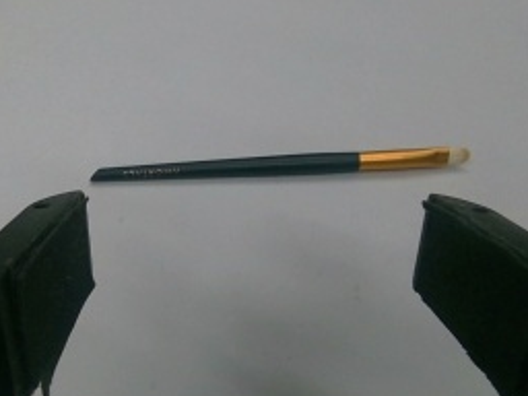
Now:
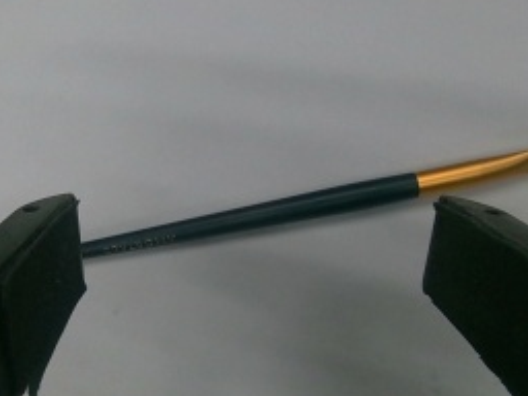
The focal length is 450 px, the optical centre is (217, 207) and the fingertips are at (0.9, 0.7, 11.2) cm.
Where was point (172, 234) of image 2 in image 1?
[177, 168]
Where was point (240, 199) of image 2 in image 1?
[228, 150]
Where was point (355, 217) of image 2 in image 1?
[312, 178]
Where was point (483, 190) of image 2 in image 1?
[404, 171]
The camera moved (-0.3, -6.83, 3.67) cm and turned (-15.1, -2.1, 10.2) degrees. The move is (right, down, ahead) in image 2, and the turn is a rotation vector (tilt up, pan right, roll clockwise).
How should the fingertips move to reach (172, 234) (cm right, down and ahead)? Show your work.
Same point in image 1: (177, 168)
Lens distortion: small
Corrected for the turn = (177, 168) rotated by (15.1, 2.1, -10.2) degrees = (174, 51)
Parallax in y = 51 - 234 = -183 px
Pixels from centre = 51 - 207 = -156 px
Depth = (focal length * move down - pixels from centre * move ahead) / parallax = (450 * (-6.83) - (-156) * 3.67) / (-183) = (-3073.5 - (-572.52)) / (-183) = -2500.98 / (-183) = 13.7 cm
Right of the camera = (x - centre x) * depth / focal length = (172 - 217) * 13.7 / 450 = -1.4 cm
Down from the camera = (y - centre y) * depth / focal length = (234 - 207) * 13.7 / 450 = 0.8 cm
From the fingertips = (right, down, depth) - fingertips = (-1.4, 0.8, 13.7) - (0.9, 0.7, 11.2) = (-2.3, 0.1, 2.5) cm
Between the fingers? no
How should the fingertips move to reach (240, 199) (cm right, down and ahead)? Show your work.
Same point in image 1: (228, 150)
Lens distortion: small
Corrected for the turn = (228, 150) rotated by (15.1, 2.1, -10.2) degrees = (224, 20)
Parallax in y = 20 - 199 = -179 px
Pixels from centre = 20 - 207 = -187 px
Depth = (focal length * move down - pixels from centre * move ahead) / parallax = (450 * (-6.83) - (-187) * 3.67) / (-179) = (-3073.5 - (-686.29)) / (-179) = -2387.21 / (-179) = 13.3 cm
Right of the camera = (x - centre x) * depth / focal length = (240 - 217) * 13.3 / 450 = 0.7 cm
Down from the camera = (y - centre y) * depth / focal length = (199 - 207) * 13.3 / 450 = -0.2 cm
From the fingertips = (right, down, depth) - fingertips = (0.7, -0.2, 13.3) - (0.9, 0.7, 11.2) = (-0.2, -0.9, 2.1) cm
Between the fingers? no
